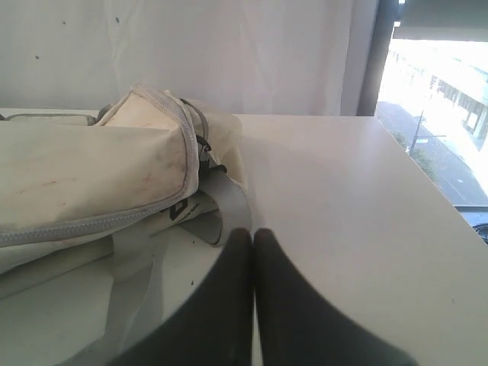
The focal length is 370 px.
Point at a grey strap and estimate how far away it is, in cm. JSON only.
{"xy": [212, 228], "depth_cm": 41.6}
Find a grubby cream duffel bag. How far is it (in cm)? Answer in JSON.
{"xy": [92, 186], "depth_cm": 34.3}
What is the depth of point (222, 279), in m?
0.087
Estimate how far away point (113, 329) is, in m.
0.305
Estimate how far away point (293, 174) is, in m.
0.546
